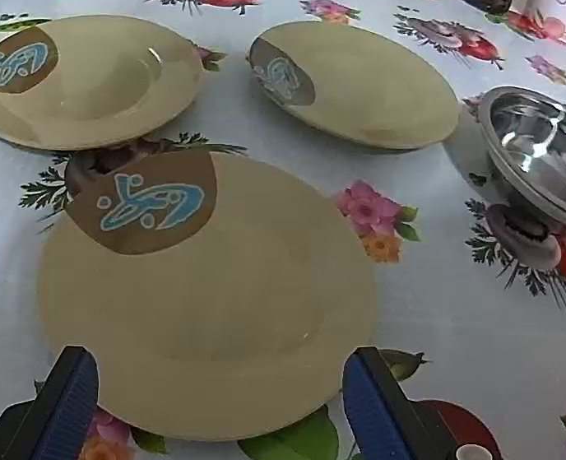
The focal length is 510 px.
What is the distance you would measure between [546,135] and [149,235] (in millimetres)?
279

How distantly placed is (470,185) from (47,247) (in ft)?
0.823

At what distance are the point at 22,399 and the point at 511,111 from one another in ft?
1.104

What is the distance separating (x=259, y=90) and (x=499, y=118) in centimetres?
16.5

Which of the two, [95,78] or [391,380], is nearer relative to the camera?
[391,380]

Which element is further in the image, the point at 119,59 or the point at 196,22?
the point at 196,22

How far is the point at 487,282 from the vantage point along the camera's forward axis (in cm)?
26.2

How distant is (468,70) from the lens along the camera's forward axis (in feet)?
1.372

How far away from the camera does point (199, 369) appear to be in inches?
7.74

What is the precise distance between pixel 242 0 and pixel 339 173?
224 millimetres

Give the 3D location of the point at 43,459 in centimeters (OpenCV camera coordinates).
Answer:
(-4.0, 4.0, 7.4)

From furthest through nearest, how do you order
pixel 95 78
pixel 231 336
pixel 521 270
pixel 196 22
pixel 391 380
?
pixel 196 22
pixel 95 78
pixel 521 270
pixel 231 336
pixel 391 380

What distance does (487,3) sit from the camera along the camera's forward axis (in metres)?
0.532

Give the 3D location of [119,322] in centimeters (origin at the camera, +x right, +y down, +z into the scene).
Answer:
(-6.7, 3.9, 20.1)

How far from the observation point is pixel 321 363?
0.204m

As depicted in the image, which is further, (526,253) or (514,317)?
(526,253)

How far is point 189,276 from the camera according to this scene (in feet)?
0.735

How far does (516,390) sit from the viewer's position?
0.730 feet

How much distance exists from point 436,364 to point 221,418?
0.105 metres

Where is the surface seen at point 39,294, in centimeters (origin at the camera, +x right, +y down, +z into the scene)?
(-10.1, 2.7, 19.3)

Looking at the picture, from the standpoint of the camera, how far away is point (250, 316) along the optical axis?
218mm

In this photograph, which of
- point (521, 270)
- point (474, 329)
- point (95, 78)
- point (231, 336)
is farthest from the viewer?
point (95, 78)

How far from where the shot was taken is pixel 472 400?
21.5 centimetres
